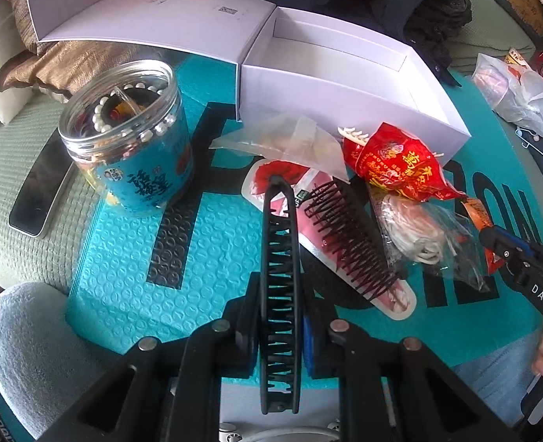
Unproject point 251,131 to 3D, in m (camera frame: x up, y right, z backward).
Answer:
(0.060, -0.014, -0.155)

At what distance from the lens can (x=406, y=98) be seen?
0.27 meters

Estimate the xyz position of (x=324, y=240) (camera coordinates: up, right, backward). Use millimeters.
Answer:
(-13, 34, -156)

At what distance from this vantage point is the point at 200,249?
0.15 meters

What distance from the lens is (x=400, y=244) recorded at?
0.15 meters

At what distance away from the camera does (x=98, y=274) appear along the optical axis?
0.430 feet

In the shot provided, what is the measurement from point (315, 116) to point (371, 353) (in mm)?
180

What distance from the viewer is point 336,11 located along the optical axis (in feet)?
0.83

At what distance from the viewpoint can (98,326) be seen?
0.382 ft

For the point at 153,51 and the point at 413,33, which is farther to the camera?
the point at 413,33

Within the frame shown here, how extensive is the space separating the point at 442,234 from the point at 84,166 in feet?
0.82

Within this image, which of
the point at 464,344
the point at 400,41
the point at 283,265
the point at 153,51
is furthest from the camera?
the point at 400,41

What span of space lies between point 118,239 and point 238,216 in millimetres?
88

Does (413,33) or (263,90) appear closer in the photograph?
(263,90)

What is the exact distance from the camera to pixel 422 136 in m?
0.18

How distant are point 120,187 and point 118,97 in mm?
62

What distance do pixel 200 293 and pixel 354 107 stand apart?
6.98 inches

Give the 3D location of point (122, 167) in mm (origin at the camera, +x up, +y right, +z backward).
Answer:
(27, -78, -106)

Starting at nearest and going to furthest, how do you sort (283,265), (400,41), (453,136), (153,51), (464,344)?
(283,265) < (464,344) < (453,136) < (153,51) < (400,41)

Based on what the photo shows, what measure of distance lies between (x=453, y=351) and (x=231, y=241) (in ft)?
0.64

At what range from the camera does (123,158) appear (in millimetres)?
103

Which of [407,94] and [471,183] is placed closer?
[471,183]

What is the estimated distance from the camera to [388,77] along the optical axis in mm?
284
